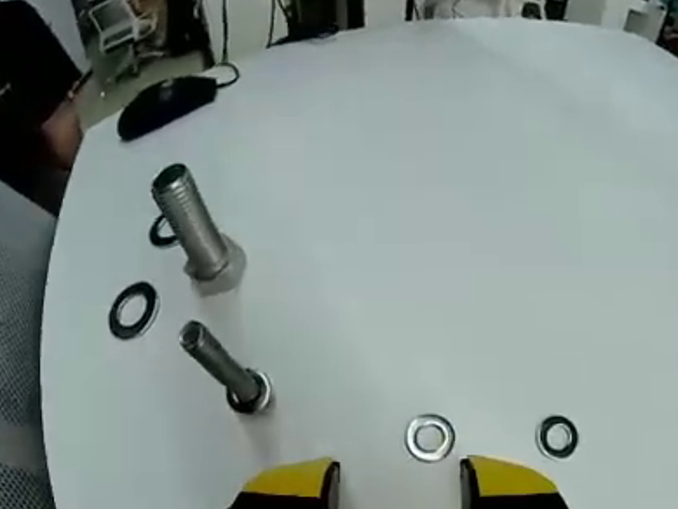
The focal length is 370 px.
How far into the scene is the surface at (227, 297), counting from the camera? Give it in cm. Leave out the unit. 18.4
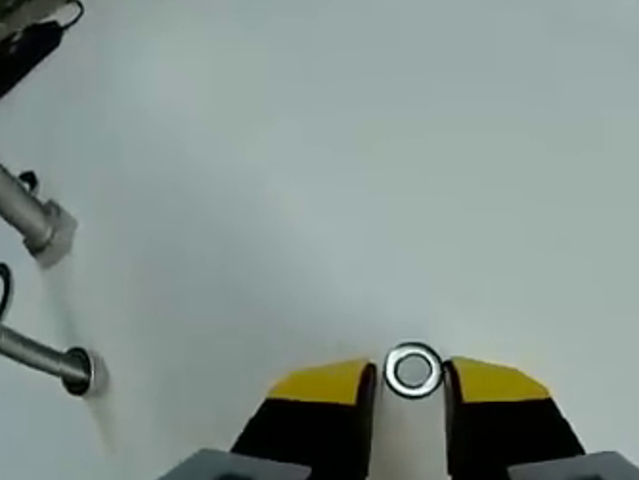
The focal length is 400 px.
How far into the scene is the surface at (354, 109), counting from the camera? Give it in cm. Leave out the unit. 18.1
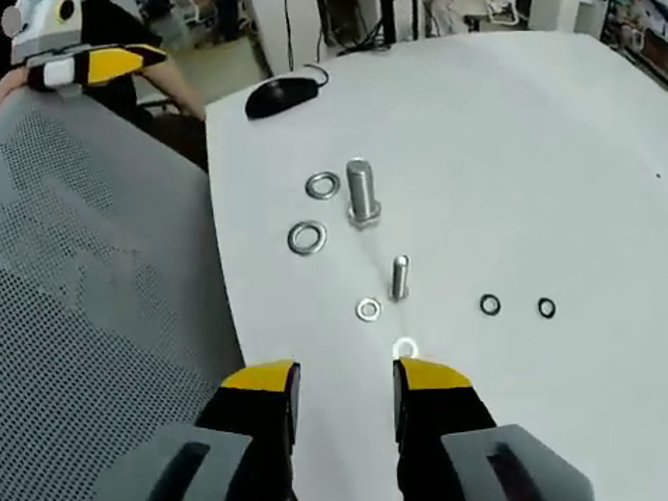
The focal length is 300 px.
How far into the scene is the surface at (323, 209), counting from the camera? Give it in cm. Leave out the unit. 28.5
